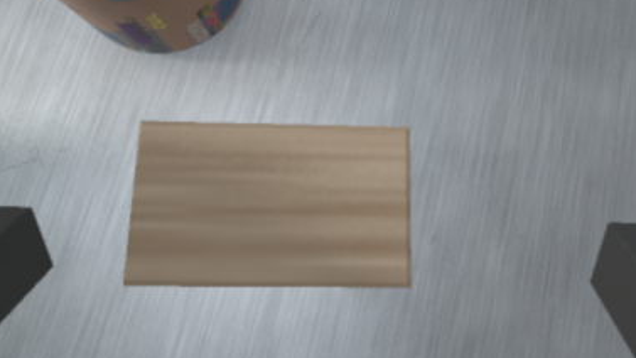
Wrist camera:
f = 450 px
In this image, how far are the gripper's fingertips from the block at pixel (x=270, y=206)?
Around 1.0 inches to the block at pixel (x=270, y=206).
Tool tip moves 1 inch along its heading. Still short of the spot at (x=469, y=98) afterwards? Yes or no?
Yes.
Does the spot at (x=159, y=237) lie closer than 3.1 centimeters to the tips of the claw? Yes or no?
No.
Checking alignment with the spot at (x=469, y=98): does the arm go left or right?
From what I can see, right.
